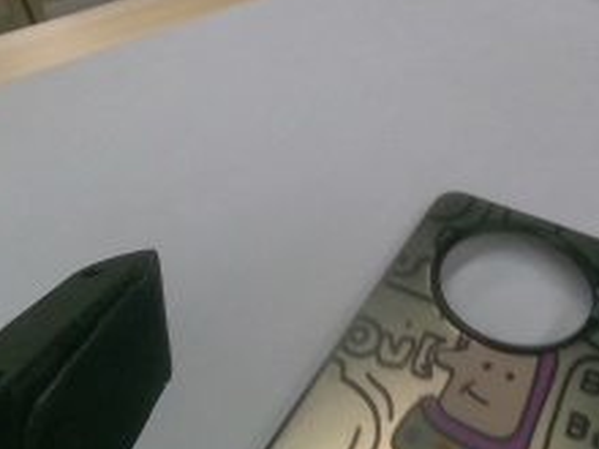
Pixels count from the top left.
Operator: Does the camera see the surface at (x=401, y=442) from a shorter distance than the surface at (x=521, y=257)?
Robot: yes
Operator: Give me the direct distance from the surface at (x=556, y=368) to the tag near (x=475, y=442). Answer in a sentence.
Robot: The segment joining the surface at (x=556, y=368) and the tag near (x=475, y=442) has a length of 35 mm.
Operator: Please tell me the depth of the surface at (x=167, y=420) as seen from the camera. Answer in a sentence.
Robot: The surface at (x=167, y=420) sits 178 mm from the camera.
